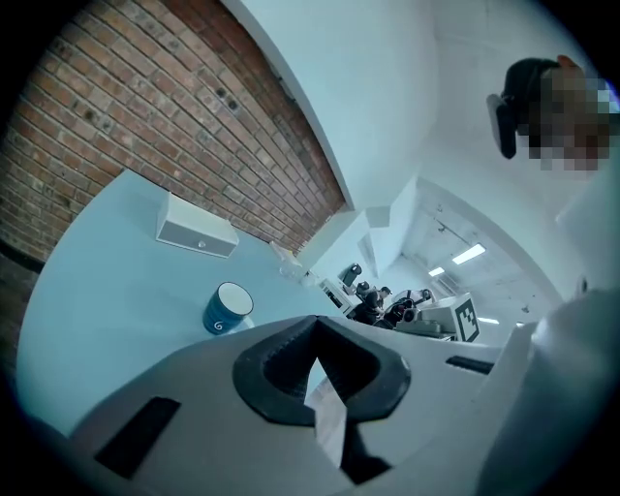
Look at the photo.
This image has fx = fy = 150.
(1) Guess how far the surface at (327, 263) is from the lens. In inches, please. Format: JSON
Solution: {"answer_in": 53}
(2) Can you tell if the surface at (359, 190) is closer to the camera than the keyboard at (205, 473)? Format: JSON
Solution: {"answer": null}
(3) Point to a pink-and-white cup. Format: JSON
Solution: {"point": null}
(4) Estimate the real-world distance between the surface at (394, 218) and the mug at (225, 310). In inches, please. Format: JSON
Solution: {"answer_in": 60}
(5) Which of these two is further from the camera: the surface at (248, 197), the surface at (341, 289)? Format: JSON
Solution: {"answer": "surface at (341, 289)"}
